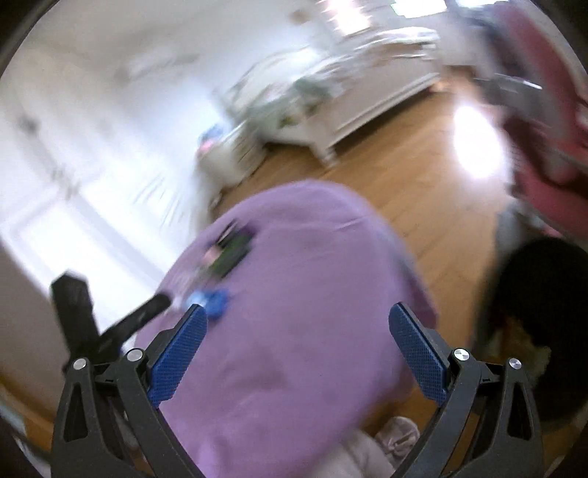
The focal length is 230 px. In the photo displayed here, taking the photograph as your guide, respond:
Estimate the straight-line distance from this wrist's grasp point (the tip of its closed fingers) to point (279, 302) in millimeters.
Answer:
155

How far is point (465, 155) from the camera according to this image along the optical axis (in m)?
1.01

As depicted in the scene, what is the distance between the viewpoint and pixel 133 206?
100.1cm

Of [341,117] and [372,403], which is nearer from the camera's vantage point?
[372,403]

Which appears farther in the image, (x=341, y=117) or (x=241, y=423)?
(x=341, y=117)

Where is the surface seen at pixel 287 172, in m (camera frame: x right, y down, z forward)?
(-0.080, -0.727, 2.162)

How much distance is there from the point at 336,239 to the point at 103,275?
77.1 centimetres

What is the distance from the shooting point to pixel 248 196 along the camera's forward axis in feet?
7.70

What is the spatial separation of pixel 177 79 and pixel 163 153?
4.333ft

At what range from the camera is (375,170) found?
141.2 cm

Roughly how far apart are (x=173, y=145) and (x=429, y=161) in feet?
9.10

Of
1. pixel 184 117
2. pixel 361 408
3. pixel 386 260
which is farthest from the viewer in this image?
pixel 184 117

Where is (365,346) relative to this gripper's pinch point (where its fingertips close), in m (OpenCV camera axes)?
(0.061, 0.053, 0.053)

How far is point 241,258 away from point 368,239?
0.765 feet

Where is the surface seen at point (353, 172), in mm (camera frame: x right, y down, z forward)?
(410, -522, 1525)

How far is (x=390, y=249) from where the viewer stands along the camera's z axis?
266 mm

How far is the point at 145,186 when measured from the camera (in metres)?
1.29

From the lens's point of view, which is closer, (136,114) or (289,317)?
(289,317)

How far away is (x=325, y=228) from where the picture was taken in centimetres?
31.4

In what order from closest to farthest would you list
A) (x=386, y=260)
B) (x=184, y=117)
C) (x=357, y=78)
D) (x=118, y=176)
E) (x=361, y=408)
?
(x=361, y=408) → (x=386, y=260) → (x=118, y=176) → (x=357, y=78) → (x=184, y=117)

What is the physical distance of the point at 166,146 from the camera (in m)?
2.30

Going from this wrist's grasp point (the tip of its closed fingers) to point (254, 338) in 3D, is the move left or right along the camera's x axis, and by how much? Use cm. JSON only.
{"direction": "left", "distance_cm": 5.3}

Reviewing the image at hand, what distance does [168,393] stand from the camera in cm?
6.5

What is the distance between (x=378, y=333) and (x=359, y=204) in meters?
0.20

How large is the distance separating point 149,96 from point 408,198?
3.18m

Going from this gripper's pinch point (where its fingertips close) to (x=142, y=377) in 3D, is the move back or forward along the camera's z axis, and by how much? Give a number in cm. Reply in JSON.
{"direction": "back", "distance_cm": 7.1}

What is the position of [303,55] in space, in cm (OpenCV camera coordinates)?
(12.2, -319.0, 281.7)
